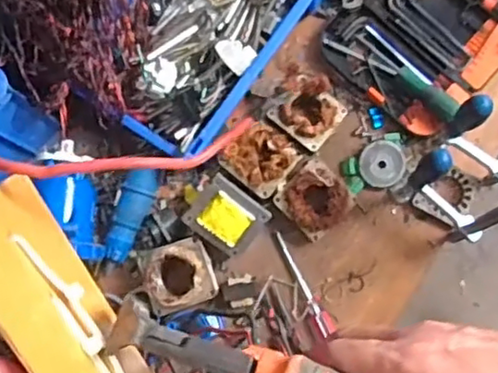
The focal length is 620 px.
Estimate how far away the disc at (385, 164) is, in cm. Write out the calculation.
Endpoints: (382, 139), (382, 190)
True span ≈ 6.9 cm
Span in pixels = 190 - 139 = 51 px
Depth = focal length * true span / span in pixels = 620 * 6.9 / 51 = 83.9 cm
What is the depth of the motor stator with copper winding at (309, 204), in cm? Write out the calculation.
Endpoints: (289, 176), (341, 223)
True span ≈ 9.1 cm
Span in pixels = sqrt((341 - 289)^2 + (223 - 176)^2) = 70 px
Depth = focal length * true span / span in pixels = 620 * 9.1 / 70 = 80.6 cm
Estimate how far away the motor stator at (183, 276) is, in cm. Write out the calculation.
Endpoints: (139, 288), (212, 264)
True span ≈ 9.6 cm
Span in pixels = sqrt((212 - 139)^2 + (288 - 264)^2) = 77 px
Depth = focal length * true span / span in pixels = 620 * 9.6 / 77 = 77.3 cm
